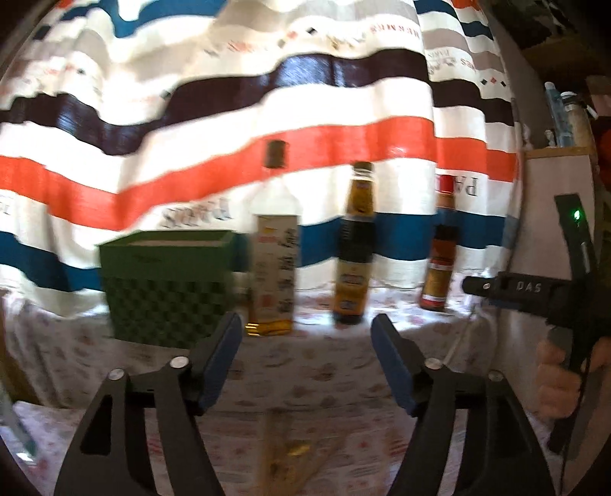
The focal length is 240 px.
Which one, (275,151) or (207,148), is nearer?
(275,151)

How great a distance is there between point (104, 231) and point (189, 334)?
0.222 meters

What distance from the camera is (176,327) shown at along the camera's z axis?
9.55 inches

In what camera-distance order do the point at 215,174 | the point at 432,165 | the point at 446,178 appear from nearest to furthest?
the point at 432,165 → the point at 215,174 → the point at 446,178

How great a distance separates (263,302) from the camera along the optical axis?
29.3 cm

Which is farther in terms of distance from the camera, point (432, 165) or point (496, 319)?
point (496, 319)

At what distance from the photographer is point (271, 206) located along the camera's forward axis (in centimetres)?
27.7

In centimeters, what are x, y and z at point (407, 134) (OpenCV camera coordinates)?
(14.2, -16.7, 27.1)

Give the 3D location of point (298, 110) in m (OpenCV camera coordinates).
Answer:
(-0.008, -0.203, 0.285)

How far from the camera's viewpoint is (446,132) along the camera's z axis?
345 millimetres

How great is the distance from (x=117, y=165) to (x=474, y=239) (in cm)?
64.3

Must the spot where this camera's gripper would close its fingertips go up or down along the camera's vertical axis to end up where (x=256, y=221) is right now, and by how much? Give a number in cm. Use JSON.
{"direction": "up", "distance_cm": 7.3}

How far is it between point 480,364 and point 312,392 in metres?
0.402

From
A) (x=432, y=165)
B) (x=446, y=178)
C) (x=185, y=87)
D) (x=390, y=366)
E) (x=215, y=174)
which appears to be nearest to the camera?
(x=390, y=366)

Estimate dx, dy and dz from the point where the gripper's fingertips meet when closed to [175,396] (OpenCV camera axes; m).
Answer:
(-0.039, 0.008, -0.077)

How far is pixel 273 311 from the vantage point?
0.301 metres

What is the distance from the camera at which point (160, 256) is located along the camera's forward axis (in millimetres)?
221

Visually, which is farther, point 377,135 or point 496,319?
point 496,319

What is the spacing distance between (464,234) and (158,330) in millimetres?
512

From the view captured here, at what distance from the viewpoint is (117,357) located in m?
0.248

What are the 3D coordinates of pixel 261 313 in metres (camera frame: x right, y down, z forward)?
(-0.055, 0.076, 0.295)

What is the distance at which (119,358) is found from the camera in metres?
0.249

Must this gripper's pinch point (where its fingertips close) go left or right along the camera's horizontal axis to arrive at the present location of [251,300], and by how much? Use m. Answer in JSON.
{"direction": "left", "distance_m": 0.066}

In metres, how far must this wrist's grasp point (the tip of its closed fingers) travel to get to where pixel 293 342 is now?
0.190

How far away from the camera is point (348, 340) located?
315 millimetres

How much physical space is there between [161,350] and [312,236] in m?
0.273

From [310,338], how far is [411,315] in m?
0.194
